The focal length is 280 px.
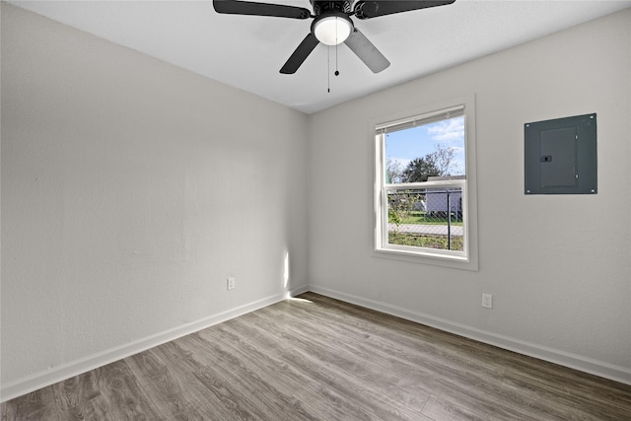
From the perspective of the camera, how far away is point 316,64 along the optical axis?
2473 millimetres

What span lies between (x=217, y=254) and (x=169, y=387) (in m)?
1.22

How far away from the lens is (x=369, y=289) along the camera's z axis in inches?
124

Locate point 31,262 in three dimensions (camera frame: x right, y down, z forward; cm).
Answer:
(-187, 34, 181)

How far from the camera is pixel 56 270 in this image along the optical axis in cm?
190

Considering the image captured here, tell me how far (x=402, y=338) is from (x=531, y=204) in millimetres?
1522

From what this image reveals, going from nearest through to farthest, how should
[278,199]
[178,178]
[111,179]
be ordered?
[111,179] → [178,178] → [278,199]

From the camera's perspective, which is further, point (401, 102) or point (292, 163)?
point (292, 163)

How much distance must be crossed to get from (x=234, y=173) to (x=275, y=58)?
1.19 meters

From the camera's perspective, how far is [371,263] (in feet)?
10.3

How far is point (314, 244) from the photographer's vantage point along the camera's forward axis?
3738 millimetres

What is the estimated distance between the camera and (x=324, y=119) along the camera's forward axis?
11.8ft

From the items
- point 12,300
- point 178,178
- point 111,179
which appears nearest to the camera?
point 12,300

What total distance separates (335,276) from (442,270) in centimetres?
132

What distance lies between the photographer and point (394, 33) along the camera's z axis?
2.05 metres

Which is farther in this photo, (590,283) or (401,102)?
(401,102)

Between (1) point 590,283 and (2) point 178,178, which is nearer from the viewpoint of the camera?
(1) point 590,283

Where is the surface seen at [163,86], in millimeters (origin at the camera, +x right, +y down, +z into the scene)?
(-1341, -1093, 2422)

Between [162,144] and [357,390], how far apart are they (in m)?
2.46

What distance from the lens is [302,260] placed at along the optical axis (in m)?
3.72

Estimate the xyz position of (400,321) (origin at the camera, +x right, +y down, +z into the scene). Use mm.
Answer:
(860, 1124, 2775)

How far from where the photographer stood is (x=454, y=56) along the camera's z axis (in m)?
2.36

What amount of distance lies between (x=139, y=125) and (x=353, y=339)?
2577 mm
